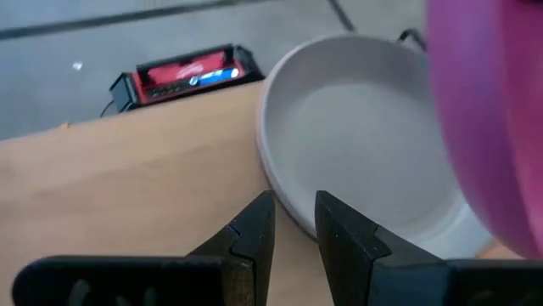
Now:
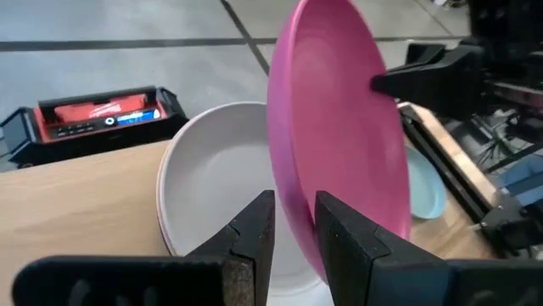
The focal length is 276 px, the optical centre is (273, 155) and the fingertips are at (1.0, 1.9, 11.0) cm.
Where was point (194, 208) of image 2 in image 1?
[292, 149]
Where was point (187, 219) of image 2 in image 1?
[287, 159]
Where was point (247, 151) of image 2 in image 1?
[339, 90]
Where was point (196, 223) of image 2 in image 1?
[296, 163]
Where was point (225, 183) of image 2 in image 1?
[320, 124]
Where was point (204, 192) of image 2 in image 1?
[300, 133]
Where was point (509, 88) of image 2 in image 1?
out of view
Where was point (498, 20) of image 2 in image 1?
out of view
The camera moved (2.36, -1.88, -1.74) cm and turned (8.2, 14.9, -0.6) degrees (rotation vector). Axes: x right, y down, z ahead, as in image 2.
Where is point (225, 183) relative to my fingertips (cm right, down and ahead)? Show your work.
Match in image 1: (320, 124)
Lens distortion: small
With the camera's turn undone = (320, 124) rotated by (-8.2, -14.9, 0.6) degrees = (248, 164)
Disparity in x = 248 − 225 = 23 px
Pixels from centre = 248 − 273 = -25 px
Depth = (focal length × move right − pixels from centre × move ahead) ÷ disparity = (276 × 2.36 − (-25) × (-1.74)) ÷ 23 = (651.36 − 43.5) ÷ 23 = 607.86 ÷ 23 = 26.4 cm
Right of the camera = (x − centre x) × depth ÷ focal length = (225 − 273) × 26.4 ÷ 276 = -4.6 cm
Down from the camera = (y − centre y) × depth ÷ focal length = (183 − 155) × 26.4 ÷ 276 = 2.7 cm
From the fingertips = (right, down, depth) − fingertips = (-4.6, 2.7, 26.4) − (1.0, 1.9, 11.0) = (-5.6, 0.8, 15.4) cm
Would the fingertips close on that exact spot? no
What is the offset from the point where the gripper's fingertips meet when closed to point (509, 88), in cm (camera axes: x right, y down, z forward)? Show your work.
Match in image 1: out of view, so can't triangulate
Depth by eye ≈ 20.1 cm
Right of the camera ≈ 17.5 cm
Down from the camera ≈ -4.9 cm
From the fingertips = (right, down, depth) − fingertips = (17.5, -4.9, 20.1) − (1.0, 1.9, 11.0) = (16.5, -6.8, 9.1) cm
Would the fingertips close on that exact spot? no
